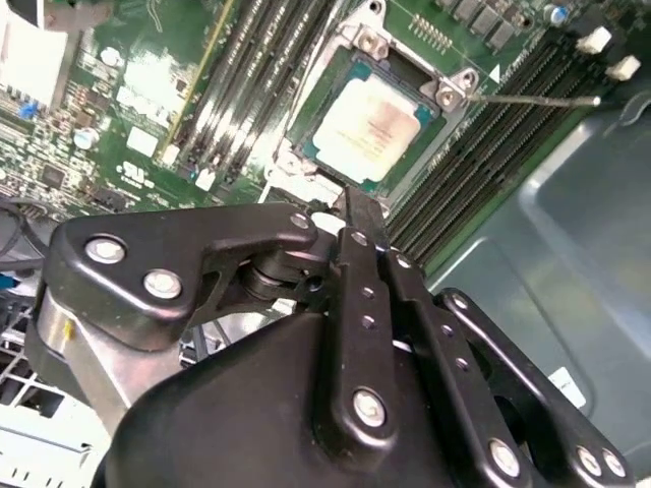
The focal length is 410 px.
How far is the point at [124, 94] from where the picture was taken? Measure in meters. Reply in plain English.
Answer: The estimated depth of the point at [124, 94] from the camera is 0.197 m.
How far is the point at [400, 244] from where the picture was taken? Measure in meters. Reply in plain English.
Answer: The estimated depth of the point at [400, 244] from the camera is 0.241 m.
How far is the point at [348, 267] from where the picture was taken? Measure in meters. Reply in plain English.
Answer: The estimated depth of the point at [348, 267] from the camera is 0.100 m.
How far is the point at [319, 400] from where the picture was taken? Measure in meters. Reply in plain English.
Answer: The estimated depth of the point at [319, 400] from the camera is 0.064 m.
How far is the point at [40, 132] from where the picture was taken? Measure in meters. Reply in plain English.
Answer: The estimated depth of the point at [40, 132] from the camera is 0.207 m.
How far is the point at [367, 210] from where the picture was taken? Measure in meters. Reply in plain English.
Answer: The estimated depth of the point at [367, 210] from the camera is 0.153 m.
